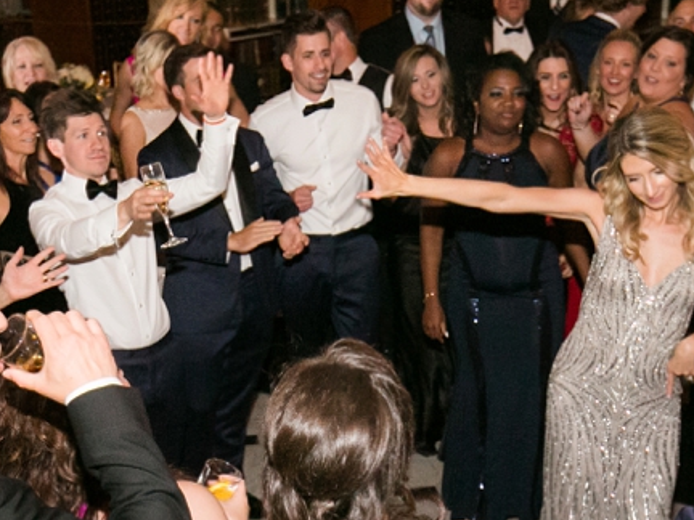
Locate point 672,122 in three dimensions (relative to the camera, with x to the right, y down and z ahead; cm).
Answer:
(83, -35, 269)

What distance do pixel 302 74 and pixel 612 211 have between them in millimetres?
1636

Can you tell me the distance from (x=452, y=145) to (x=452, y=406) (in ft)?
2.96

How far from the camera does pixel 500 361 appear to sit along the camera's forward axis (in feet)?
11.2

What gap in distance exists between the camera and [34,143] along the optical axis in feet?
12.0

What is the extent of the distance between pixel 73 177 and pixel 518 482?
183 cm

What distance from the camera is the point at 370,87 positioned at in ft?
16.3

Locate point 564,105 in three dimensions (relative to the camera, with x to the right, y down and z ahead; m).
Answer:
(0.83, -0.58, 3.98)

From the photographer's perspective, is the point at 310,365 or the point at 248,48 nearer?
the point at 310,365

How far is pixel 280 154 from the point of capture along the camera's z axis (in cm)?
416

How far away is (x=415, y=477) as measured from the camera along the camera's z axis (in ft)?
12.8

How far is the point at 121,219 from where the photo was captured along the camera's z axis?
9.27 ft

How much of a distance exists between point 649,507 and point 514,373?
833 millimetres

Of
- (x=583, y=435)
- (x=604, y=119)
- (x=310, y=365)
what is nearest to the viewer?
(x=310, y=365)

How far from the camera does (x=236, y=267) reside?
360cm

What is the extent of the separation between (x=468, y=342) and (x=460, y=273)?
0.24m

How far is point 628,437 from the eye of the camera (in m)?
2.71

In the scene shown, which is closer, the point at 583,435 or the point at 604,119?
the point at 583,435

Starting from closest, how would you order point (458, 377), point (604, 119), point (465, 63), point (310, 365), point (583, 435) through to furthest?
1. point (310, 365)
2. point (583, 435)
3. point (458, 377)
4. point (604, 119)
5. point (465, 63)

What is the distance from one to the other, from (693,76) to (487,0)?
5701mm

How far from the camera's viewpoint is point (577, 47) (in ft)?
19.5

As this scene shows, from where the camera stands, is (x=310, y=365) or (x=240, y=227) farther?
(x=240, y=227)

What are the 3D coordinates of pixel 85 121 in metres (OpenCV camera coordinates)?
(-0.79, -0.41, 3.06)
